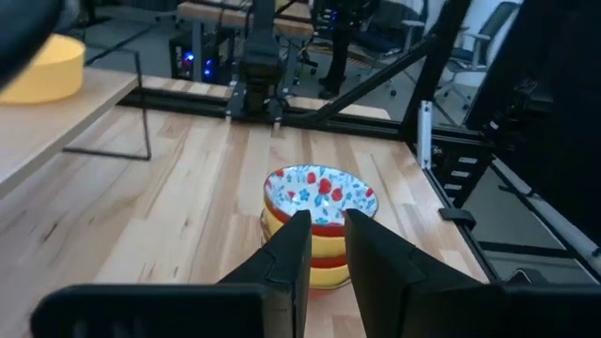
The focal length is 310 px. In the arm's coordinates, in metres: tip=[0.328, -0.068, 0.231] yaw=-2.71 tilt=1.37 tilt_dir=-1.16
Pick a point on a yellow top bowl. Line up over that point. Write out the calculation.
Yellow top bowl: pixel (51, 80)
Going straight down, the gripper lands: below the image
Offset right in the image ≈ -0.272 m
Offset up in the image ≈ 0.234 m
Image right, in the arm's axes = (cos(yaw), sin(yaw)) = (cos(-2.71), sin(-2.71)) = (-0.908, -0.418)
Image up, in the arm's axes = (-sin(yaw), cos(yaw)) = (0.418, -0.908)
Move = offset right × image right + offset up × image up = -0.272 × (-0.908, -0.418) + 0.234 × (0.418, -0.908) = (0.345, -0.099) m
Target = tip + move = (0.328, -0.068) + (0.345, -0.099) = (0.673, -0.167) m
Distance to move = √(0.345² + (-0.099)²) = 0.359 m
Lined up before the move (within 0.02 m)? 0.359 ≥ 0.02, so no
